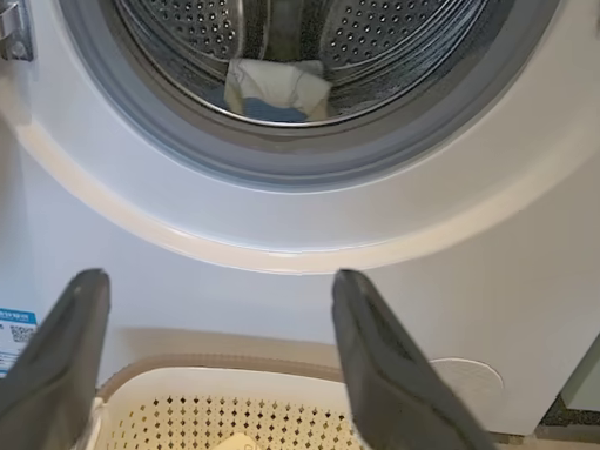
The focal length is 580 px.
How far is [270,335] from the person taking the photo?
1.823ft

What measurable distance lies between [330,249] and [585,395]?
0.31 m

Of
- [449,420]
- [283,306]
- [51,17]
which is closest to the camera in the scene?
[449,420]

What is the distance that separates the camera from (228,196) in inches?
18.90

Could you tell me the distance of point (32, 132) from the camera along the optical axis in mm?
431

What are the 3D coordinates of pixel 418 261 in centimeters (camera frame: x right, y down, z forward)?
(9.6, 3.0, 49.4)

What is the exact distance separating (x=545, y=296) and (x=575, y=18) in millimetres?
236

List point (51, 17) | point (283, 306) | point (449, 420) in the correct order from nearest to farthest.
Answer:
point (449, 420) < point (51, 17) < point (283, 306)

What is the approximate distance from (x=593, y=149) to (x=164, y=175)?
319mm

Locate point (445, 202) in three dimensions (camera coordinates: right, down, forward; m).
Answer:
(0.114, -0.018, 0.478)

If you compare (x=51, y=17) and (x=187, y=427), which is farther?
(x=187, y=427)

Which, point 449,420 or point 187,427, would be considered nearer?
point 449,420

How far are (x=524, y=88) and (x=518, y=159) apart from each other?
2.19 inches

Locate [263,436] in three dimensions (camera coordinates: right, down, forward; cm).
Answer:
(-3.7, 20.9, 57.3)

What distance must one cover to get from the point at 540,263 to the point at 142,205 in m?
0.33

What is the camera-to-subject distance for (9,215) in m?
0.47

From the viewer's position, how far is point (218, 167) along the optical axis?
18.26 inches

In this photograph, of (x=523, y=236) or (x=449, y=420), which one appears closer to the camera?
(x=449, y=420)

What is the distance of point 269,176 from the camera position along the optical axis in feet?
1.54

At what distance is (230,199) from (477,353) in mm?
277

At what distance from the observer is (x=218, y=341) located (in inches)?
22.20

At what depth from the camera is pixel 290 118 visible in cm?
59.0

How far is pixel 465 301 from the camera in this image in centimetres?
52.4
